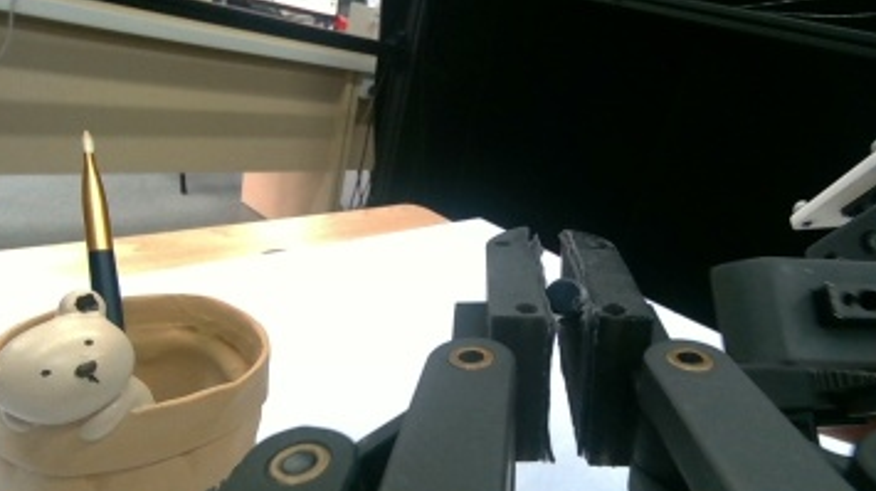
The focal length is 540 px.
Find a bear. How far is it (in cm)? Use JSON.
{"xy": [60, 378], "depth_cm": 12.6}
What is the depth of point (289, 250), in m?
0.44
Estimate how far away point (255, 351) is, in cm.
19.5
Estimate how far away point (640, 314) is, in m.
0.08
